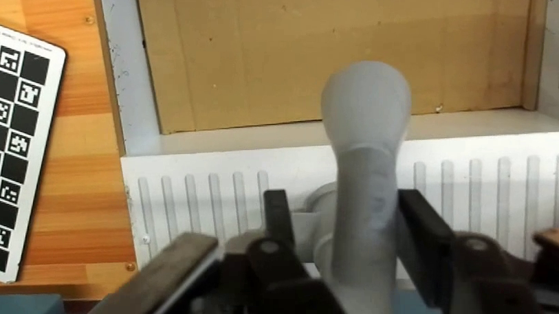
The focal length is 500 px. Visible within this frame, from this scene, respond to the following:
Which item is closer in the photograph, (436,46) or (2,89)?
(2,89)

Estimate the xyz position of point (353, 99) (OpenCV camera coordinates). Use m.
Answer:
(0.029, -0.022, 0.197)

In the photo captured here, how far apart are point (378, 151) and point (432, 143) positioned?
7.30 inches

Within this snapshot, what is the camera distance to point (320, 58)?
44.7cm

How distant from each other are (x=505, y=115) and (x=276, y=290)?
367mm

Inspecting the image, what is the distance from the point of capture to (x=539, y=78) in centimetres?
41.7

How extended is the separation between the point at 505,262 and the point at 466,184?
0.828 feet

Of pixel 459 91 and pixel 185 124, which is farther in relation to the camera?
pixel 185 124

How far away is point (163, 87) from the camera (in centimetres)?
47.1

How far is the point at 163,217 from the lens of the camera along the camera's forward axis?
0.397 m

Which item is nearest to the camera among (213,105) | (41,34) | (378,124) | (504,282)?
(504,282)

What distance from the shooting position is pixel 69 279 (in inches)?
16.44

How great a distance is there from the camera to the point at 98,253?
1.341 ft

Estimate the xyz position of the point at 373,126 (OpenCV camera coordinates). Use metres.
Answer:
(0.035, -0.011, 0.191)

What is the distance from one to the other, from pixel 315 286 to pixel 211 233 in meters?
0.306

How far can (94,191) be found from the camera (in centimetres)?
39.6

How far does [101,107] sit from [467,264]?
32.3cm

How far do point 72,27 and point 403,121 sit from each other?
274 mm

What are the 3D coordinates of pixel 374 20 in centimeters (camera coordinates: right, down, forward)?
(8.0, -11.5, 43.1)

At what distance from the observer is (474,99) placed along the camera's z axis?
44.4 centimetres

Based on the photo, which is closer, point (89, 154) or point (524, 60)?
point (89, 154)

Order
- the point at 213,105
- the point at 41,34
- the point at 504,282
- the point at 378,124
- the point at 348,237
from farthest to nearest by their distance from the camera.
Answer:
the point at 213,105 → the point at 41,34 → the point at 378,124 → the point at 348,237 → the point at 504,282

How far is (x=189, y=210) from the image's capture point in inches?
15.52
